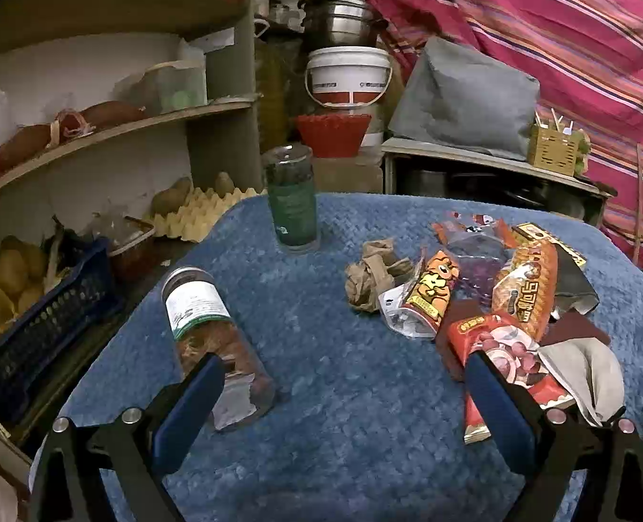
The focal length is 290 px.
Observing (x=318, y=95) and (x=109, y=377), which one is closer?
(x=109, y=377)

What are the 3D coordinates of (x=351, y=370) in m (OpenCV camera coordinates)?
(0.022, 0.081, 0.208)

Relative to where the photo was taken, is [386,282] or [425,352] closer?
[425,352]

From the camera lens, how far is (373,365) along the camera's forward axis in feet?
0.690

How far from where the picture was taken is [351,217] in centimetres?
43.2

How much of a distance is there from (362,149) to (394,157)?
0.394 feet

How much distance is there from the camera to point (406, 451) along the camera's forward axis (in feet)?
0.479

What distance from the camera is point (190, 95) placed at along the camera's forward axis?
1.823 feet

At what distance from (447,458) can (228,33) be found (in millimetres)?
943

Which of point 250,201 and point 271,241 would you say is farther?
point 250,201

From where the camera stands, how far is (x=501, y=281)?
24.9 centimetres

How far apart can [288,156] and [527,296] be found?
10.94 inches

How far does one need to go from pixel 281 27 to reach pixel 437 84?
24.23 inches

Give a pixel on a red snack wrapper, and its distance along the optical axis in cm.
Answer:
[500,350], 17.4 cm

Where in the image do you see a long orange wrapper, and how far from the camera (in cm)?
(526,283), 23.0 cm

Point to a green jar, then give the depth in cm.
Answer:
[293,203], 32.2 cm

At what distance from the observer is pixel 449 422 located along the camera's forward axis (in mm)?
159

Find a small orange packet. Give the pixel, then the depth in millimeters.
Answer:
(430, 288), 242 millimeters

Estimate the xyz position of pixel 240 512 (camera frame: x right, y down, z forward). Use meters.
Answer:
(-0.049, 0.139, 0.115)

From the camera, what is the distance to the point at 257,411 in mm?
175

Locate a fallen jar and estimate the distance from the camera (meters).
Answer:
[214,331], 0.190 meters

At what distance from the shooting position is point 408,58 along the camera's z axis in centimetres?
94.0
